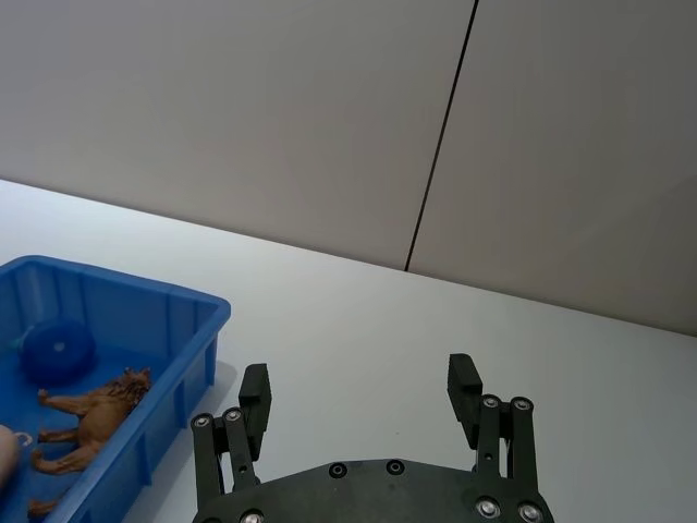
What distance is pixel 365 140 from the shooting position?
532 millimetres

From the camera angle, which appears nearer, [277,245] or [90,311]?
[90,311]

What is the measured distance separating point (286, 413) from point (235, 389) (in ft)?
0.16

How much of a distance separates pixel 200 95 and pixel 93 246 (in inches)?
9.01

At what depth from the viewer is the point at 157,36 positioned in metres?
0.52

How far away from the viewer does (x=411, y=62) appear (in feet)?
1.60

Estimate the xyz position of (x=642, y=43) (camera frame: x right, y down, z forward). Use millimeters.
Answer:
(305, -227, 439)

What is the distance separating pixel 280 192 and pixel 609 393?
17.60 inches

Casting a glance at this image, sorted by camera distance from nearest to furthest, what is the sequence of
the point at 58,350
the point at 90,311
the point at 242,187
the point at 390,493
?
the point at 390,493
the point at 58,350
the point at 90,311
the point at 242,187

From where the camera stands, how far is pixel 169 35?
1.697 feet

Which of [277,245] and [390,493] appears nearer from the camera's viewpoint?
[390,493]

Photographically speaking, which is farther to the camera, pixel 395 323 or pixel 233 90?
pixel 233 90

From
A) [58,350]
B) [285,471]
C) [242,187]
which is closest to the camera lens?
[285,471]

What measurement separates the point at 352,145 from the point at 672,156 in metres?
0.37

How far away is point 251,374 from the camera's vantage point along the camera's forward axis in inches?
6.21

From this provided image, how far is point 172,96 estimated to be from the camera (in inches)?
21.57

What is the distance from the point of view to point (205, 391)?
0.34 meters

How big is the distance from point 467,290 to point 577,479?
281 mm

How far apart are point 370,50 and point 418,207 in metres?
0.20

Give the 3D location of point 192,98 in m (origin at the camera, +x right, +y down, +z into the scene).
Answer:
(-0.197, -0.210, 0.545)

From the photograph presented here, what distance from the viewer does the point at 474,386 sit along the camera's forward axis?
0.15m

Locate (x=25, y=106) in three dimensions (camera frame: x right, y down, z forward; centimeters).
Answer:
(-44.1, -21.5, 58.4)

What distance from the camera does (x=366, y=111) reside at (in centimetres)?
51.8
